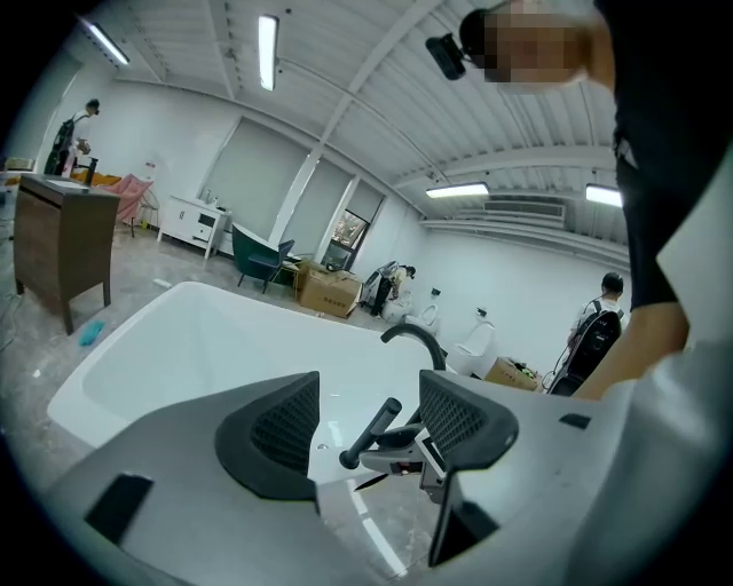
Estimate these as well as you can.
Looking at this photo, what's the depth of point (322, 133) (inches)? roughly 96.7 inches
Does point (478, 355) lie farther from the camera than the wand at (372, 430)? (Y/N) Y
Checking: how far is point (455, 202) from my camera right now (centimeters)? roughly 309.7 centimeters
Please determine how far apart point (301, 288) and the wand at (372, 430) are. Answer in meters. roughly 2.514 meters
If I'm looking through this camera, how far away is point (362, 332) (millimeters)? roughly 1023 millimeters
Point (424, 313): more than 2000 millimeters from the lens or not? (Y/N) Y
